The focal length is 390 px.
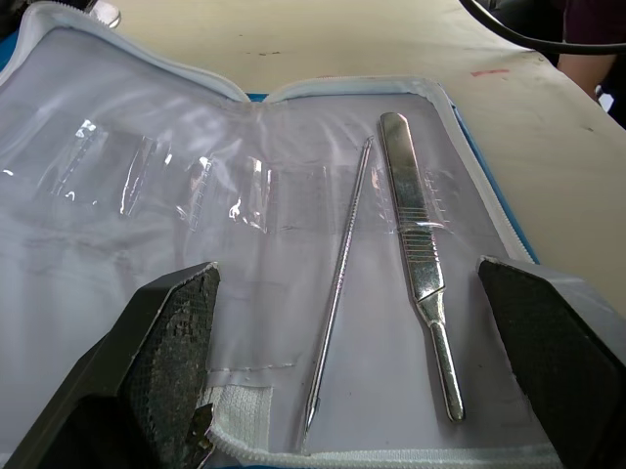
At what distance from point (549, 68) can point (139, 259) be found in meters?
0.219

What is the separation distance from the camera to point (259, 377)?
0.086 metres

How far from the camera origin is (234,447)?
0.075m

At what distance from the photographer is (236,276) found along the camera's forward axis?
0.339 feet

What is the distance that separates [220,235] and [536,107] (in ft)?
0.492

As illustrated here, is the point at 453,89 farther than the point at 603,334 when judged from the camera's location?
Yes

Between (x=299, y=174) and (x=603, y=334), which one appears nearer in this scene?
(x=603, y=334)

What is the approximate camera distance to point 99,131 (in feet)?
0.450

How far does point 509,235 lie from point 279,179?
7.4 cm

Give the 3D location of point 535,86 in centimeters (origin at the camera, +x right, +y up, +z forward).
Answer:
(10.8, 7.2, 18.5)

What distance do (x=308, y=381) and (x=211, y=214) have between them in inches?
2.31

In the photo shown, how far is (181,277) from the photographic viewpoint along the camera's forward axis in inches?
3.22

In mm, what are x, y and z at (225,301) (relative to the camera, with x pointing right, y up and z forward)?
(-22, -17, 98)

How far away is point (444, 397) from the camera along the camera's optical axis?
0.266 feet

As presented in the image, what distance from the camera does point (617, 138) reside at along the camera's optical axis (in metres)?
0.153

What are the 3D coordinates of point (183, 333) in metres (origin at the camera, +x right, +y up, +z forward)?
(-0.025, -0.019, 0.072)

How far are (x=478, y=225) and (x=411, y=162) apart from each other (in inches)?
1.31

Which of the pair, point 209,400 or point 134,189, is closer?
point 209,400

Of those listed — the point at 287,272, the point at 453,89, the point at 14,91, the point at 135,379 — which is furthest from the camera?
the point at 453,89

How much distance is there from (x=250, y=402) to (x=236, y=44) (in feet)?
0.699

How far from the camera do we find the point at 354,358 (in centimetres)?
8.8

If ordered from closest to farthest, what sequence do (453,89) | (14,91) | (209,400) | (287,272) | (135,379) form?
1. (135,379)
2. (209,400)
3. (287,272)
4. (14,91)
5. (453,89)

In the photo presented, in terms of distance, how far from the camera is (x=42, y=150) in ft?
0.419
